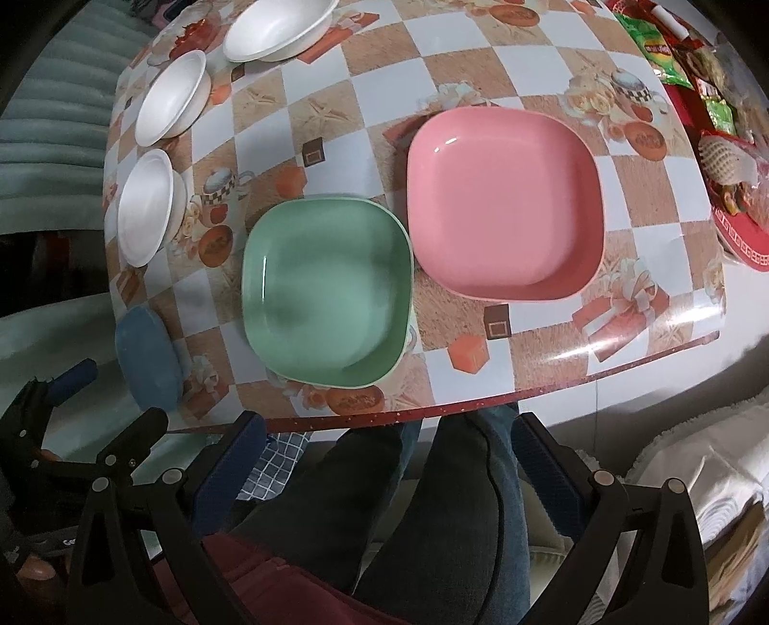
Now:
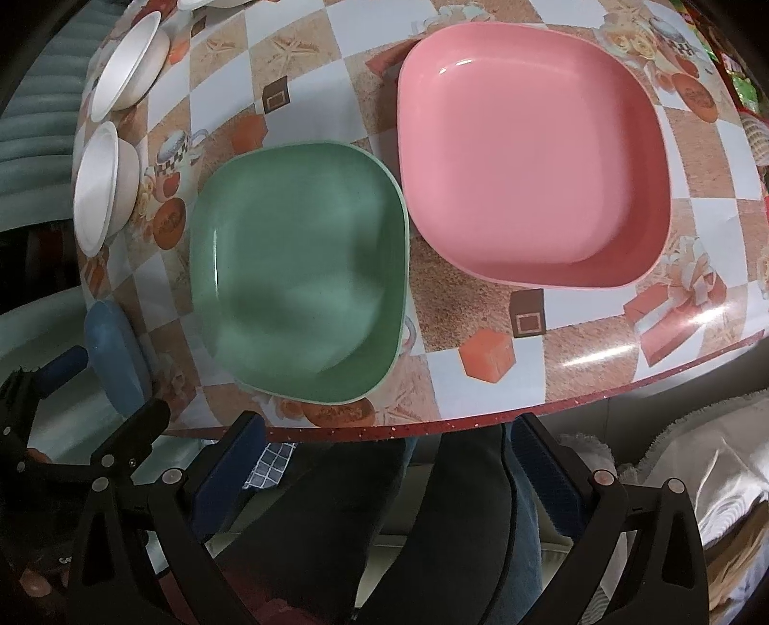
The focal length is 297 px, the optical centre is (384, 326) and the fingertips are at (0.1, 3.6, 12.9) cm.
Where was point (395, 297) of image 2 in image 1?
[402, 311]
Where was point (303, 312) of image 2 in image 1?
[332, 322]
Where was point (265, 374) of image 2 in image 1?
[300, 369]
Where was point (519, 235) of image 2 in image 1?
[490, 266]
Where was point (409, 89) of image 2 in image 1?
[415, 161]
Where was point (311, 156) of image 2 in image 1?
[343, 207]
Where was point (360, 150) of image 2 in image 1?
[378, 205]
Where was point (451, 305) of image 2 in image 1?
[441, 316]
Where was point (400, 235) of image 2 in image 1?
[407, 268]
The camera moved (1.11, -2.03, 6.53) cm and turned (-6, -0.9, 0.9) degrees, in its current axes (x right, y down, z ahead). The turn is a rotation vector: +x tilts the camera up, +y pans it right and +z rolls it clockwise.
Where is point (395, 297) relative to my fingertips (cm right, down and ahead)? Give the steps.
In image 1: (402, 311)
Lens distortion: small
Corrected for the turn = (402, 311) rotated by (6, 0.9, -0.9) degrees = (406, 279)
Disparity in y = 279 - 297 = -18 px
Pixels from centre = 279 - 326 = -47 px
Depth = (focal length * move down - pixels from centre * move ahead) / disparity = (297 * (-2.03) - (-47) * 6.53) / (-18) = (-602.91 - (-306.91)) / (-18) = -296 / (-18) = 16.4 cm
Right of the camera = (x - centre x) * depth / focal length = (395 - 384) * 16.4 / 297 = 0.6 cm
Down from the camera = (y - centre y) * depth / focal length = (297 - 326) * 16.4 / 297 = -1.6 cm
From the fingertips = (right, down, depth) - fingertips = (0.6, -1.6, 16.4) - (0.1, 3.6, 12.9) = (0.5, -5.2, 3.5) cm
Is that point where the fingertips would close? no
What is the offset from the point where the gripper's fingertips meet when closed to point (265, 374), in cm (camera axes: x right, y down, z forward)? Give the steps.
In image 1: (300, 369)
Lens distortion: too large to triangulate
Depth: about 18.9 cm
Right of the camera: about -8.2 cm
Down from the camera: about 3.3 cm
From the fingertips = (right, down, depth) - fingertips = (-8.2, 3.3, 18.9) - (0.1, 3.6, 12.9) = (-8.3, -0.3, 6.0) cm
Is that point where the fingertips would close? no
